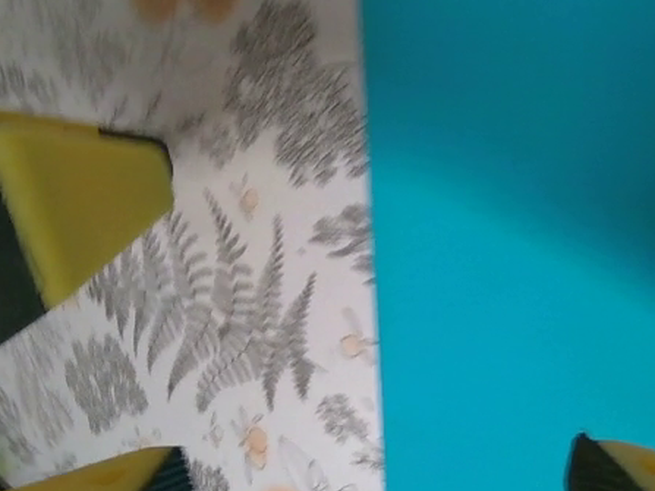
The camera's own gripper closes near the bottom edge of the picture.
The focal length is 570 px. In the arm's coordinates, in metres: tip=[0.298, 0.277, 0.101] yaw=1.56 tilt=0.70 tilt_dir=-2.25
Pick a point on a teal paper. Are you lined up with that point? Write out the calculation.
Teal paper: at (523, 21)
Going straight down, the gripper lands at: (538, 367)
Gap right in the image ≈ -0.002 m
Gap up in the image ≈ 0.096 m
Image right, in the arm's axes = (cos(yaw), sin(yaw)) = (cos(1.56), sin(1.56)) = (0.011, 1.000)
Image up, in the arm's axes = (-sin(yaw), cos(yaw)) = (-1.000, 0.011)
Move = gap right × image right + gap up × image up = -0.002 × (0.011, 1.000) + 0.096 × (-1.000, 0.011) = (-0.096, -0.001) m
Goal = tip + move = (0.298, 0.277) + (-0.096, -0.001) = (0.202, 0.276) m
Length of the move = √((-0.096)² + (-0.001)²) = 0.096 m
Lined up (within 0.02 m)? 0.096 ≥ 0.02, so no
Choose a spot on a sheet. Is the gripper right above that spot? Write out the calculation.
Sheet: at (191, 21)
Going straight down, the gripper lands at: (538, 367)
Gap right in the image ≈ -0.152 m
Gap up in the image ≈ 0.132 m
Image right, in the arm's axes = (cos(yaw), sin(yaw)) = (cos(1.56), sin(1.56)) = (0.011, 1.000)
Image up, in the arm's axes = (-sin(yaw), cos(yaw)) = (-1.000, 0.011)
Move = gap right × image right + gap up × image up = -0.152 × (0.011, 1.000) + 0.132 × (-1.000, 0.011) = (-0.134, -0.151) m
Goal = tip + move = (0.298, 0.277) + (-0.134, -0.151) = (0.164, 0.126) m
Length of the move = √((-0.134)² + (-0.151)²) = 0.202 m
Lined up (within 0.02 m)? 0.202 ≥ 0.02, so no
